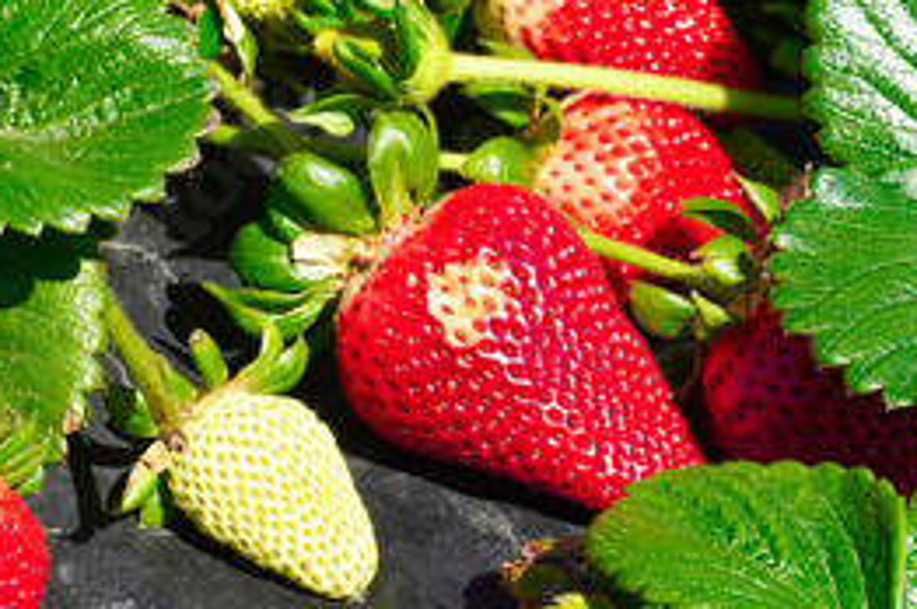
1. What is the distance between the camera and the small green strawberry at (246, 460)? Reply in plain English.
The scene depth at the small green strawberry at (246, 460) is 344 mm.
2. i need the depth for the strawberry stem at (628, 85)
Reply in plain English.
Along the camera's viewing axis, the strawberry stem at (628, 85) is 370 mm out.
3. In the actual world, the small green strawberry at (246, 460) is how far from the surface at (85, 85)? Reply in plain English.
A string stretched from the small green strawberry at (246, 460) to the surface at (85, 85) would measure 53 mm.
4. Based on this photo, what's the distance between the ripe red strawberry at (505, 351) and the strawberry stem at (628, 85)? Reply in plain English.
Between the ripe red strawberry at (505, 351) and the strawberry stem at (628, 85), the distance is 49 mm.
